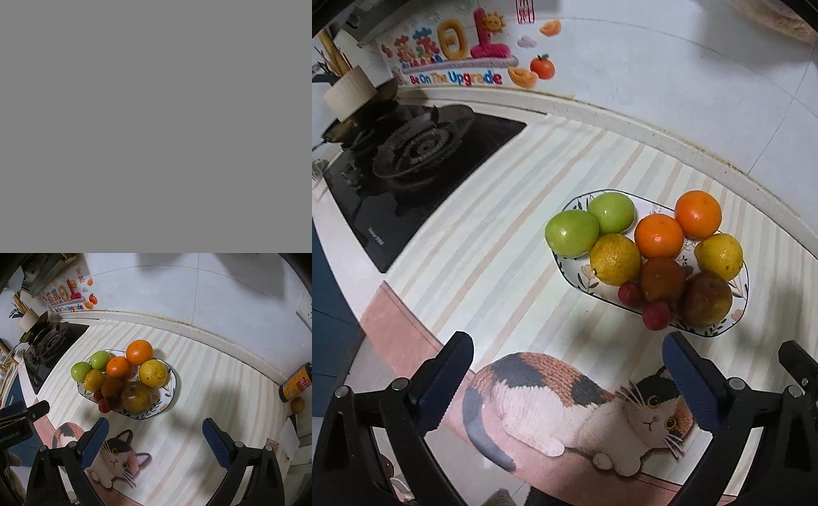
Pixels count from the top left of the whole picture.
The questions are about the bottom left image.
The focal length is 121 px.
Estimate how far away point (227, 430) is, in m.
0.234
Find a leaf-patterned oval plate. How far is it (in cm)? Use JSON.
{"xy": [172, 387], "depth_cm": 26.8}
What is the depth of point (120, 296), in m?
0.337
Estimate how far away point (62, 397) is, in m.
0.305
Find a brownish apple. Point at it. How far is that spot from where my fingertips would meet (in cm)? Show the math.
Where the fingertips would meet: pixel (156, 418), depth ≈ 12.9 cm
Brownish apple: pixel (136, 398), depth ≈ 22.1 cm
Ahead = object depth - fingertip depth = 22.1 - 12.9 = 9.2 cm
Right of the fingertips ≈ -3.6 cm
Down from the fingertips ≈ -1.3 cm
Straight-line distance = √(ahead² + right² + down²) = √(9.2² + (-3.6)² + (-1.3)²) = 10.0 cm
